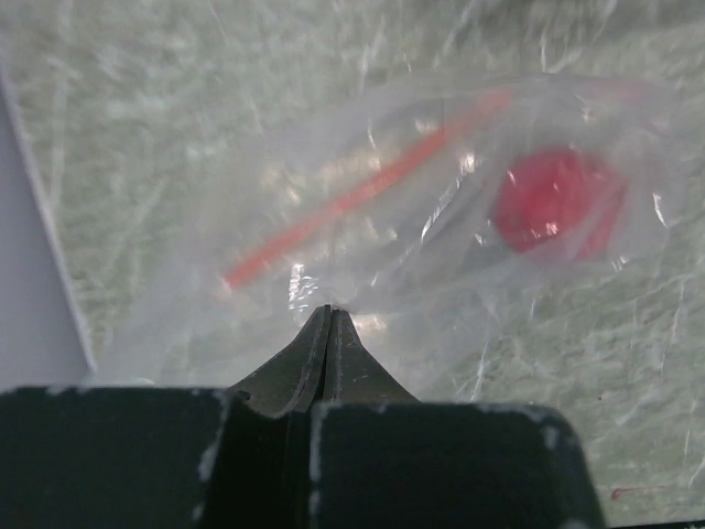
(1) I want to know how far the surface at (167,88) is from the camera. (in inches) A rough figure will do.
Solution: approximately 13 in
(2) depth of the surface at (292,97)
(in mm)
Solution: approximately 315 mm
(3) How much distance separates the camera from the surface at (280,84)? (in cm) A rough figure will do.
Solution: approximately 31 cm
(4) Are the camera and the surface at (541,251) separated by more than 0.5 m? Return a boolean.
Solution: false
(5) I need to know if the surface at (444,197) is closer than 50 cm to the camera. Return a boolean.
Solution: true
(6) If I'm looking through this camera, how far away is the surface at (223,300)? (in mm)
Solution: approximately 347 mm
